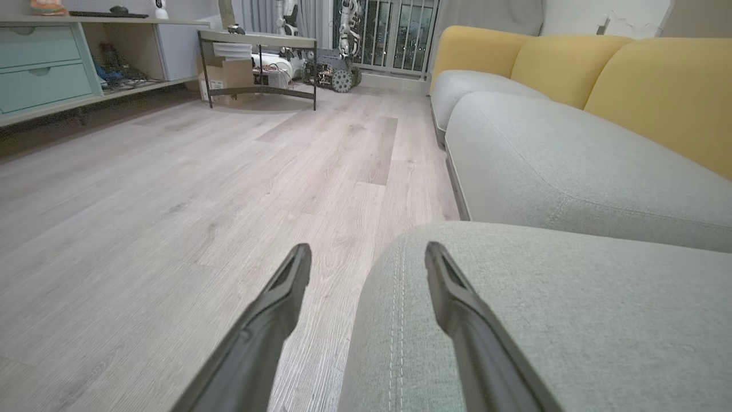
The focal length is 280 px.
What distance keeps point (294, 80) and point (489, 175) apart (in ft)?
9.620

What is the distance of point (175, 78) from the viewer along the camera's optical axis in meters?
1.805

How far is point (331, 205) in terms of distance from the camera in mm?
1033

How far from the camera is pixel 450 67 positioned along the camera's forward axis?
2.413m

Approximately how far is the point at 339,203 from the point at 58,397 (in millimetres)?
806

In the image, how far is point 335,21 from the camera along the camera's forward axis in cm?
319.1

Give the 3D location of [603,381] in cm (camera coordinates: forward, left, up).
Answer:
(18.4, -15.7, -11.7)

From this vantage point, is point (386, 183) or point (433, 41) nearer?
point (386, 183)

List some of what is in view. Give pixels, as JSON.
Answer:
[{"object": "low table", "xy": [257, 40]}]

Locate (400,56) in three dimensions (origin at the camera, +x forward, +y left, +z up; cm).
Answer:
(338.3, -41.7, 177.8)

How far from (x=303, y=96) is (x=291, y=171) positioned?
47.34 inches

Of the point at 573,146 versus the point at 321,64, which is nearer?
the point at 573,146

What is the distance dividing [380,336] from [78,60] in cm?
183.6

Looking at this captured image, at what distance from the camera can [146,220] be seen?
0.860m

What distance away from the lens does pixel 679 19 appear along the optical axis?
1186 millimetres

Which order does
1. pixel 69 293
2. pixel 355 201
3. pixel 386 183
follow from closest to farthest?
pixel 69 293 → pixel 355 201 → pixel 386 183

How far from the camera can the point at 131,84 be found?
1.573 metres

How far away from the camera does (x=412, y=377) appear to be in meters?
0.197
